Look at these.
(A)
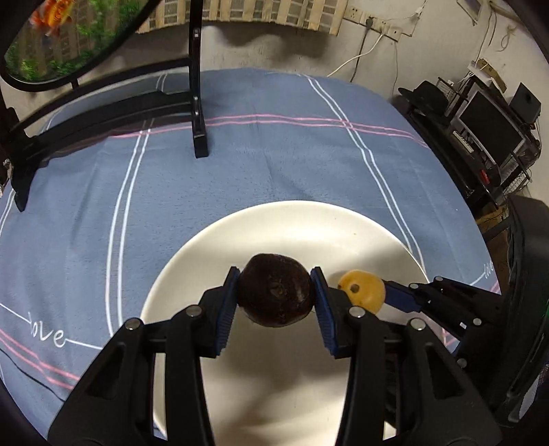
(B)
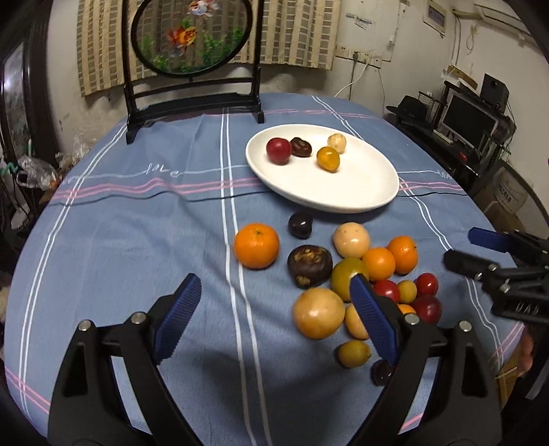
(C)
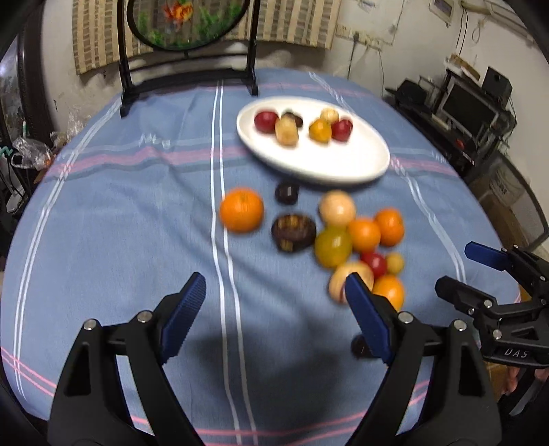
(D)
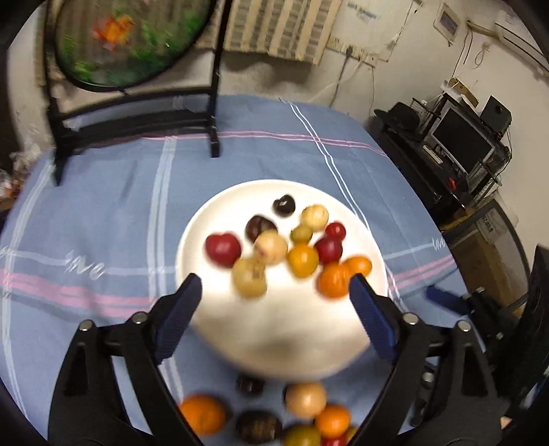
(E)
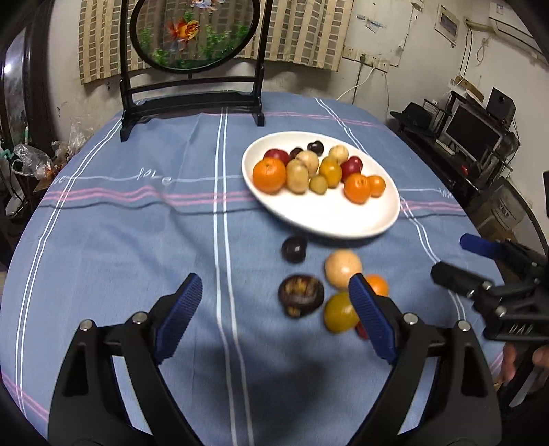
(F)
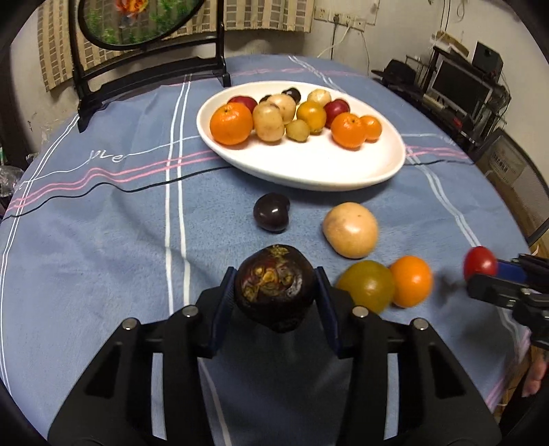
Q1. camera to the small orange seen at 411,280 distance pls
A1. around 117 mm

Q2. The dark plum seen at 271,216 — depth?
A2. around 160 mm

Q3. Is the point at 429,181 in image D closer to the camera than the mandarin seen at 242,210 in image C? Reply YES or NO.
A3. NO

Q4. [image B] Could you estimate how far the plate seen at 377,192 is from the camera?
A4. around 309 mm

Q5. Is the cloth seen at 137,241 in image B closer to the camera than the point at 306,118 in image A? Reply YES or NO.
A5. YES

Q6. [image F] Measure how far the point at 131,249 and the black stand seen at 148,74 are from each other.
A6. around 434 mm

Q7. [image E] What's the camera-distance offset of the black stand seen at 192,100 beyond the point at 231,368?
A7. around 293 mm

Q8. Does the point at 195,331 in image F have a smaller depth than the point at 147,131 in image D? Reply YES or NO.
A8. YES

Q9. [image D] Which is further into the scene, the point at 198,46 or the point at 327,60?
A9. the point at 327,60

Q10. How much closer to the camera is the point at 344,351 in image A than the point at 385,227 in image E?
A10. 186 mm

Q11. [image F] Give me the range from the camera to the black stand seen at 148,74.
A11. around 329 mm

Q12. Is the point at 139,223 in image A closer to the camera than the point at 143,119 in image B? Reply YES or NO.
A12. YES

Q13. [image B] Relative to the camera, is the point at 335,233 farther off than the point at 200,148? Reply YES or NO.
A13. NO

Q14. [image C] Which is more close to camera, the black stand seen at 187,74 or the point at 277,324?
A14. the point at 277,324

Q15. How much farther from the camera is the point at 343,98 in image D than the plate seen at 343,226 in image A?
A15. 853 mm

